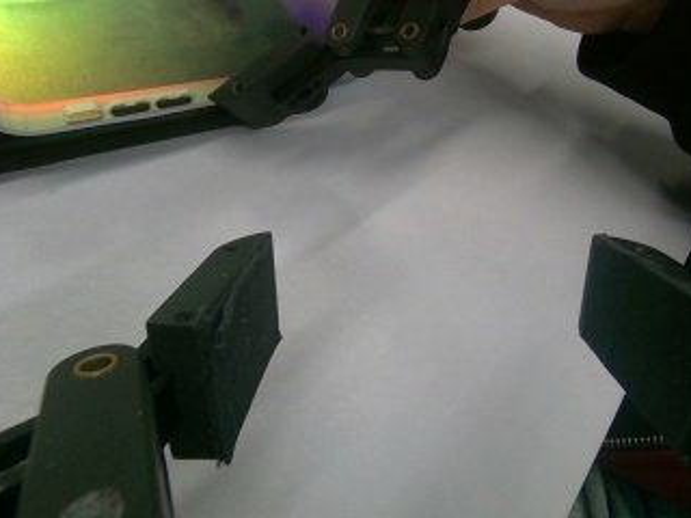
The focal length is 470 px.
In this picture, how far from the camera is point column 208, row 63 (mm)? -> 172mm
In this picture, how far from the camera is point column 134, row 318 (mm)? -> 138mm
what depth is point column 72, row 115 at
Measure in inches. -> 5.8in
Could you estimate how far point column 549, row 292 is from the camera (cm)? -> 19.6cm
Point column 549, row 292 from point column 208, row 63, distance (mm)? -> 163mm
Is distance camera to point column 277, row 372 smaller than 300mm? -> yes
